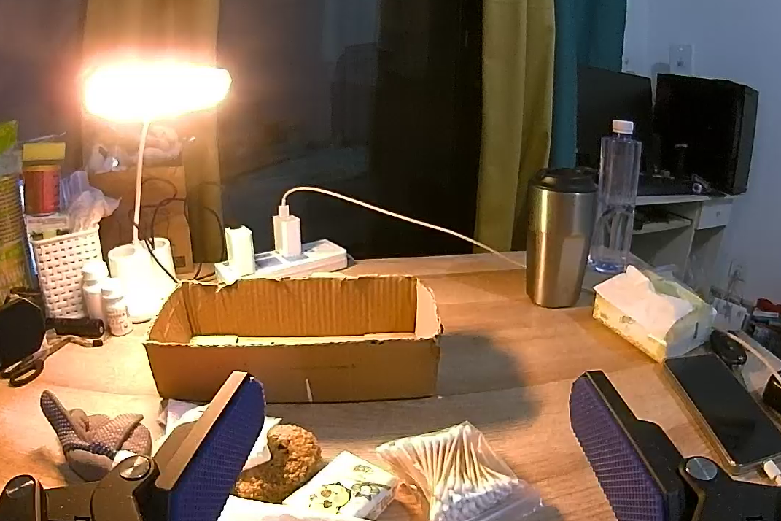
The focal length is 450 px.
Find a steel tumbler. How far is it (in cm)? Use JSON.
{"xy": [562, 198], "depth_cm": 49.6}
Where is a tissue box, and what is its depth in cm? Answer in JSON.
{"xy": [688, 333], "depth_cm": 41.4}
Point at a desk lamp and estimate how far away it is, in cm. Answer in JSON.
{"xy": [133, 89], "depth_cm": 34.7}
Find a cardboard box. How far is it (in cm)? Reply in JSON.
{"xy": [368, 355], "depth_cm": 35.3}
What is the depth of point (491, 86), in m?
1.035
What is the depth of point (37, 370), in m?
0.344
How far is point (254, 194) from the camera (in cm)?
95.9
